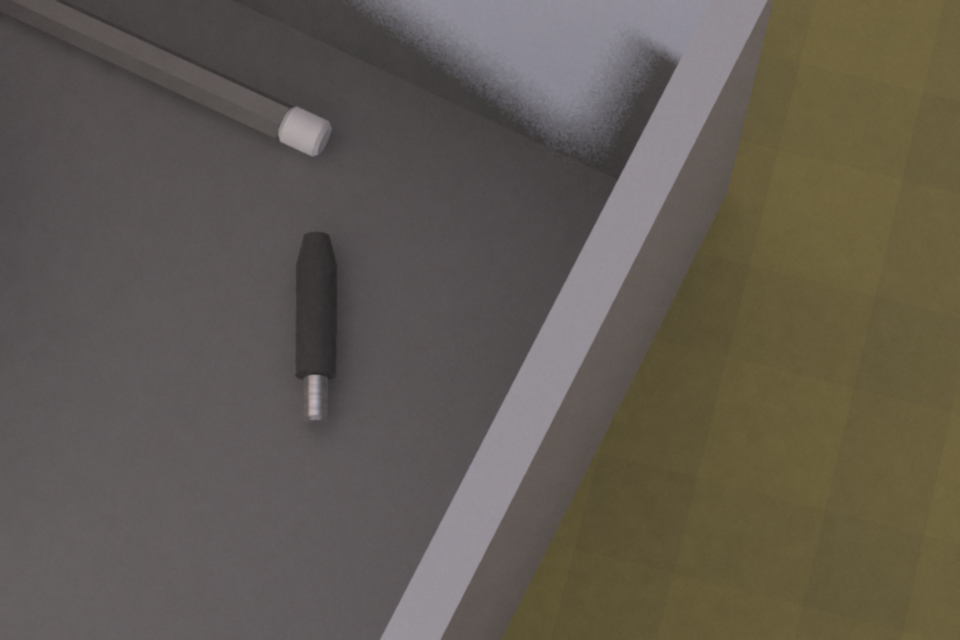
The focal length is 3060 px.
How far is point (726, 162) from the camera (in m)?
0.67
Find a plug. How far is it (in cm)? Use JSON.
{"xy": [316, 323], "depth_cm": 68.8}
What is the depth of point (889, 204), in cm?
71.1
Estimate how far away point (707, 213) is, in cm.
68.5
